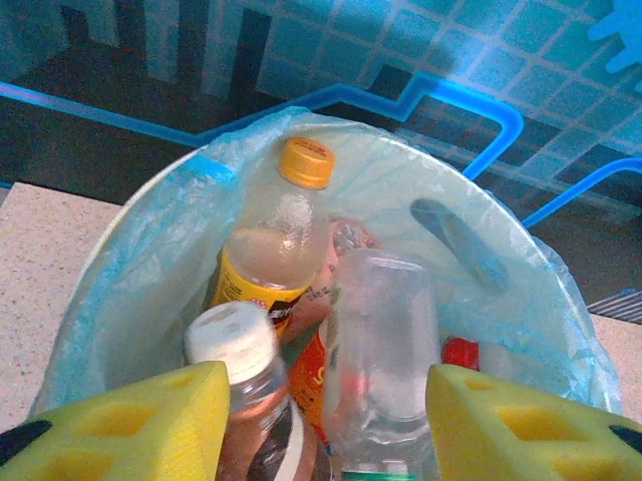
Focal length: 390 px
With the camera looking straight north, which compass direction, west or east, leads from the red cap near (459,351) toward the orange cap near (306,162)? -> West
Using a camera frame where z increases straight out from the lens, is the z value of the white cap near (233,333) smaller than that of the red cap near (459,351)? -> Yes
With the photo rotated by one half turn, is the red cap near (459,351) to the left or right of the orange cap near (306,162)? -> Left
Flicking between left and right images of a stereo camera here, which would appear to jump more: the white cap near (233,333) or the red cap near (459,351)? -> The white cap
